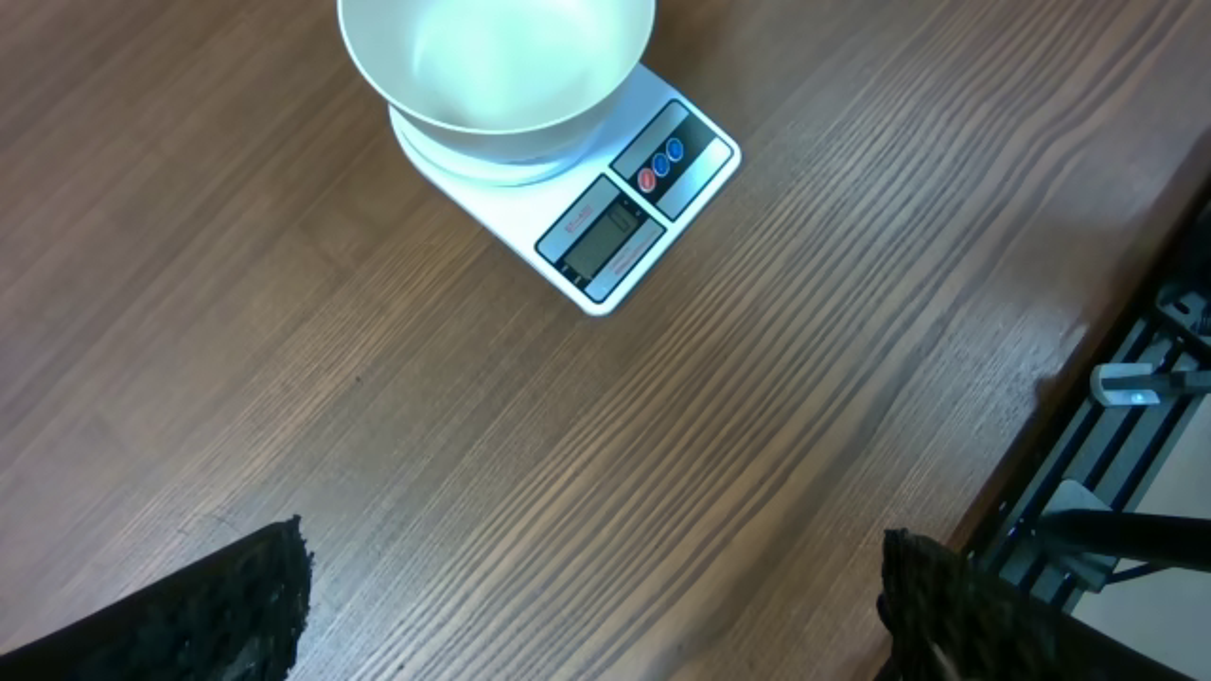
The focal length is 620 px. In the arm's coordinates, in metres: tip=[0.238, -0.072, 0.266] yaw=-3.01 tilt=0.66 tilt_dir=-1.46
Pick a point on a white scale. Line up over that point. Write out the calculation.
White scale: pixel (591, 210)
Where the gripper would land: (597, 492)
Offset right in the image: about -0.005 m
Offset up in the image: about 0.172 m
Image right, in the arm's axes = (cos(yaw), sin(yaw)) = (cos(-3.01), sin(-3.01)) = (-0.991, -0.131)
Image up, in the arm's axes = (-sin(yaw), cos(yaw)) = (0.131, -0.991)
Move = offset right * image right + offset up * image up = -0.005 * (-0.991, -0.131) + 0.172 * (0.131, -0.991) = (0.027, -0.170) m
New position = tip + move = (0.238, -0.072) + (0.027, -0.170) = (0.265, -0.242) m
Distance to move = sqrt(0.027^2 + (-0.170)^2) = 0.172 m
Already lined up (within 0.02 m)? 0.172 >= 0.02, so no
